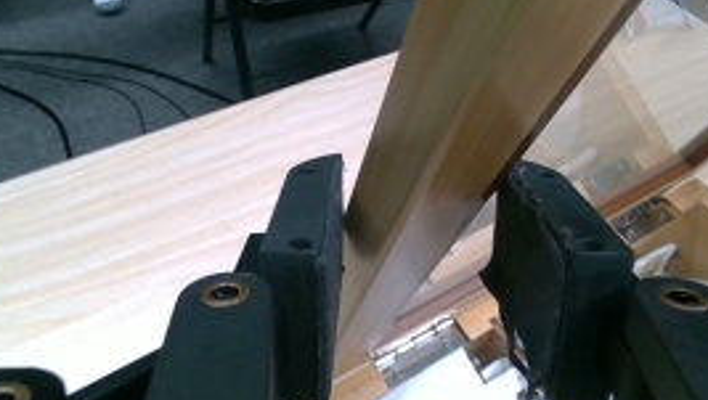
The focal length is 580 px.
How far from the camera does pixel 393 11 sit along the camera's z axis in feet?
5.33

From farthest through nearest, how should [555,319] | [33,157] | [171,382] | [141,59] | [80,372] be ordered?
[141,59], [33,157], [80,372], [555,319], [171,382]

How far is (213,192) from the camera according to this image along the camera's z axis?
37.1 cm

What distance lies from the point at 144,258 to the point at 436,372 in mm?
192

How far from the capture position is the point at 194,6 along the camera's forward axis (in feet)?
5.21

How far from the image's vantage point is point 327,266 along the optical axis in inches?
3.17

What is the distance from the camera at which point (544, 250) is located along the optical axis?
83 millimetres

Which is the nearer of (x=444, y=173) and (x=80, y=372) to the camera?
(x=444, y=173)

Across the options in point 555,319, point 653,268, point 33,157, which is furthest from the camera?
point 33,157

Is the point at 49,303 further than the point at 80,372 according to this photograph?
Yes

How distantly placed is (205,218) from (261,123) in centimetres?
9.0

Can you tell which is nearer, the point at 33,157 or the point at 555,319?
the point at 555,319

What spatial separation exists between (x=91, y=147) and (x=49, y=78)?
27.3cm

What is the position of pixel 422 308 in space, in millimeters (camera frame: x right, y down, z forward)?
(27, 42, 224)

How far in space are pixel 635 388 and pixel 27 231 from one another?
14.01 inches

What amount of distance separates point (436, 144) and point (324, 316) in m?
0.03

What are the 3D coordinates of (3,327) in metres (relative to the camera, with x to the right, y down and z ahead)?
(-0.183, 0.066, 0.307)

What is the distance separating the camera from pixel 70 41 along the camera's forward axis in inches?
58.00

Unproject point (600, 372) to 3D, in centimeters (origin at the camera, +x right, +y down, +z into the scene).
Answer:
(3.5, 2.4, 8.0)

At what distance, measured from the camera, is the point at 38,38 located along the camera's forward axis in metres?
1.47

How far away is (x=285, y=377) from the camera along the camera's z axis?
81mm

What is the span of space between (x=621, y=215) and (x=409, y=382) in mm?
133

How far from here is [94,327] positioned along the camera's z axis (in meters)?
0.31
